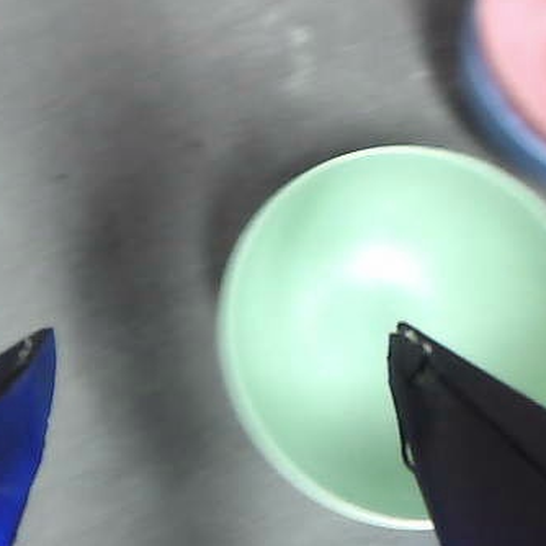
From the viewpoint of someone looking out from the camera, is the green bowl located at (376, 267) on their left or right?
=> right
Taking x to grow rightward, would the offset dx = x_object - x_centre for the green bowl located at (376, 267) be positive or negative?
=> positive
